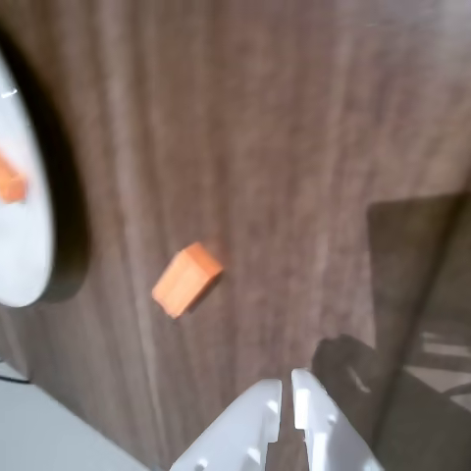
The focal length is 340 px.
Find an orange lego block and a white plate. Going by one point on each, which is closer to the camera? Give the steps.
Orange lego block: at (191, 272), depth ≈ 14.7 cm
White plate: at (8, 237), depth ≈ 23.6 cm
Comparison: 14.7 < 23.6
Closer: orange lego block
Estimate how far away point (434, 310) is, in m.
0.108
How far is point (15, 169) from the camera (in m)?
0.197
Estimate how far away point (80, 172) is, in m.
0.180
